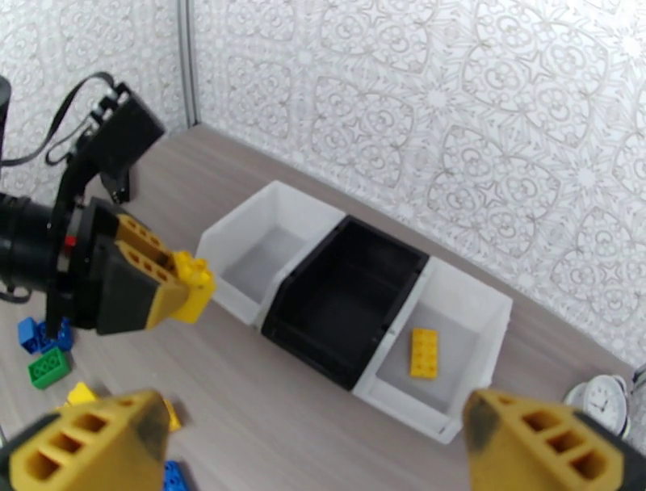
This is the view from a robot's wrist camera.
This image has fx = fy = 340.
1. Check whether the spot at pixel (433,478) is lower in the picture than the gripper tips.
Yes.
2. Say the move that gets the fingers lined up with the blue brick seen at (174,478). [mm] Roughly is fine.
145 mm to the left; 229 mm down.
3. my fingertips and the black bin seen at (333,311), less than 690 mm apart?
Yes.
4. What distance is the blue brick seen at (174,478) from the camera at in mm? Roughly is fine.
244 mm.
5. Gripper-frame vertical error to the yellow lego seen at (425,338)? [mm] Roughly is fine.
191 mm down.
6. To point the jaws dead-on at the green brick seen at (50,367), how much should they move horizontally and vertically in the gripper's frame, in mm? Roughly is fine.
351 mm to the left; 190 mm down.
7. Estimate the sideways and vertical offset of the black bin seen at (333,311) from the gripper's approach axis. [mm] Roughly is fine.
15 mm to the right; 180 mm down.
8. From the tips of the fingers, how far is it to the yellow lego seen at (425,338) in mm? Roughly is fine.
329 mm.
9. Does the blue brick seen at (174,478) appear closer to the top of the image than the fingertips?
No.
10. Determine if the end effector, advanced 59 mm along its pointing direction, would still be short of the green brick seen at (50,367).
Yes.
